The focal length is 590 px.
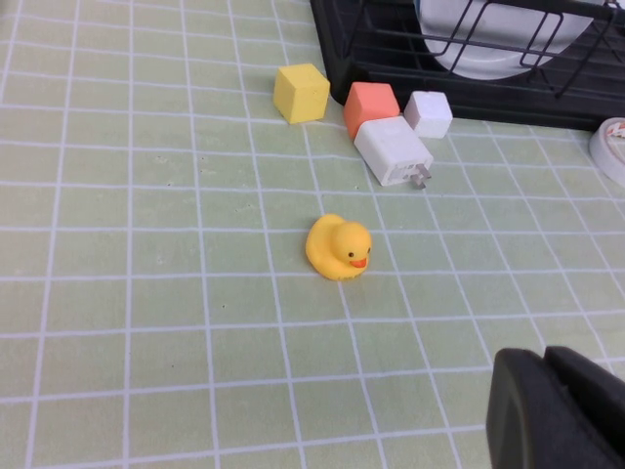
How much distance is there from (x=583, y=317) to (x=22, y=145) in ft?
1.449

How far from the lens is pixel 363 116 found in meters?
0.508

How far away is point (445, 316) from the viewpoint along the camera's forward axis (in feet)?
1.404

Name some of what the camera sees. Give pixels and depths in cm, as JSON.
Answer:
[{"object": "rack", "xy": [391, 50], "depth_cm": 57.1}]

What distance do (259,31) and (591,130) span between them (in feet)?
1.180

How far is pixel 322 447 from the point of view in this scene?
34.7 cm

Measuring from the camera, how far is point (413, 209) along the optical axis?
0.489 meters

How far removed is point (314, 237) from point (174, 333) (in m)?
0.119

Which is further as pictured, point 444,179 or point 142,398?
point 444,179

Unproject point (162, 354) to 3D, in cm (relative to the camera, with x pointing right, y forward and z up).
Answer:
(-8.9, 36.0, -6.8)

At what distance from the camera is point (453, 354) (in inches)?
16.08

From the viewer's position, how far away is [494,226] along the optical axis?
50.0cm

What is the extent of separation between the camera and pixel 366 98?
51.2cm

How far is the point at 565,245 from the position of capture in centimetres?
50.4

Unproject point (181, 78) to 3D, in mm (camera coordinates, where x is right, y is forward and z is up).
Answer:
(-114, 527, 146)

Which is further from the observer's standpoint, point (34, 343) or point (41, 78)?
point (41, 78)

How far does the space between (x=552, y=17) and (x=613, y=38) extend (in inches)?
9.00

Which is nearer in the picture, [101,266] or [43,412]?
[43,412]
